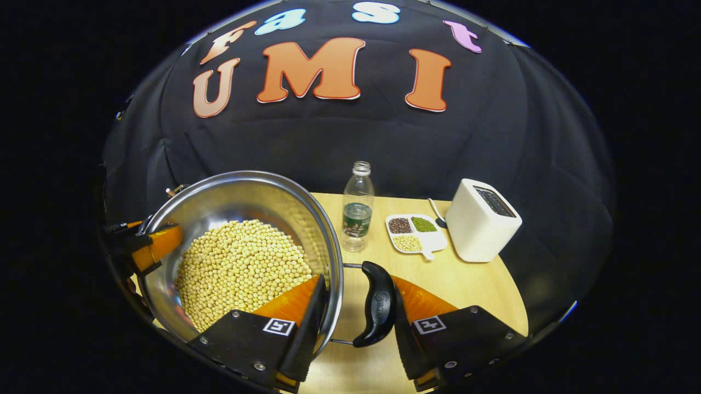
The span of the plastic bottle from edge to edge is 5.8cm.
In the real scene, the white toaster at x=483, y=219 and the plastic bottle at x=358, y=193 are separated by 29.6cm, point to point.
